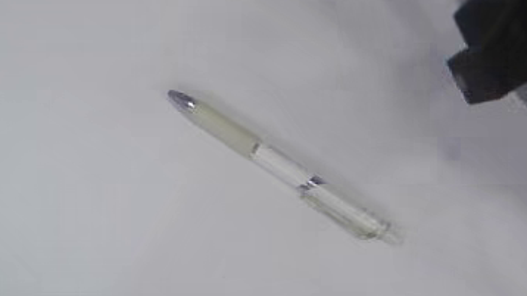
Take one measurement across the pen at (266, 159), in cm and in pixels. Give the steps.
Real span ≈ 14.6 cm
Endpoints: (167, 95), (394, 243)
Span in the image = sqrt((394 - 167)^2 + (243 - 95)^2) = 271 px
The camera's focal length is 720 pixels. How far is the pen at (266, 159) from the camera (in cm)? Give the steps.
Depth = focal length * real span / span in the image = 720 * 14.6 / 271 = 38.8 cm
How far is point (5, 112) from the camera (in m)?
0.37
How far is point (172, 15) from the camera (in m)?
0.39
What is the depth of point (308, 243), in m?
0.39
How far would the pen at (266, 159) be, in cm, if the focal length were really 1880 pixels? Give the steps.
Depth = focal length * real span / span in the image = 1880 * 14.6 / 271 = 101.3 cm
